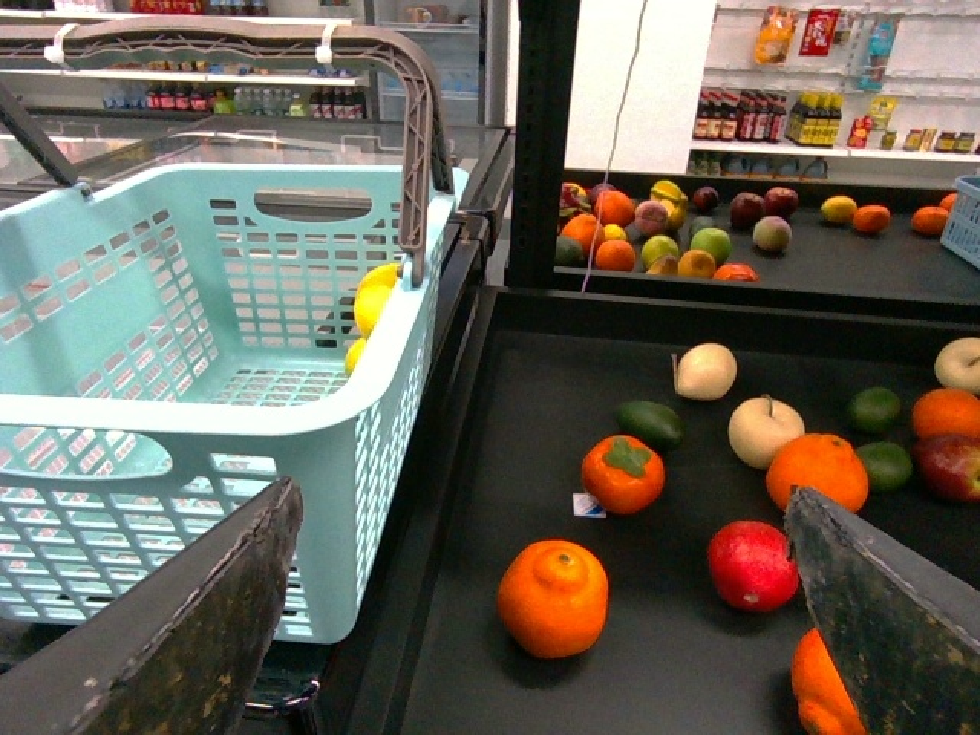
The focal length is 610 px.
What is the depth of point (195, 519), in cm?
26.2
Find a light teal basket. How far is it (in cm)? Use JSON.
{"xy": [178, 329], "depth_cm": 52.1}
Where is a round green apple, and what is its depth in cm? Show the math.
Location: (659, 245)
Edge pixels: (641, 255), (675, 242)
Apparent span = √((675 - 641)² + (255 - 242)²) = 36 px
Physical span ≈ 7.1 cm
Distance from the camera = focal length · physical span / apparent span = 610 · 7.1 / 36 = 120.3 cm
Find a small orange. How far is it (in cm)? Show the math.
Location: (553, 593)
Edge pixels: (552, 539), (552, 657)
Apparent span = 657 - 539 = 118 px
Physical span ≈ 9.2 cm
Distance from the camera = focal length · physical span / apparent span = 610 · 9.2 / 118 = 47.6 cm
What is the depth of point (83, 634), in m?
0.064
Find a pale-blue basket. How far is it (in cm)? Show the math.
Location: (960, 236)
Edge pixels: (960, 178), (960, 254)
Apparent span = 254 - 178 = 76 px
Physical span ≈ 17.3 cm
Distance from the camera = focal length · physical span / apparent span = 610 · 17.3 / 76 = 138.9 cm
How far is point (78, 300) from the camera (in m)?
0.416
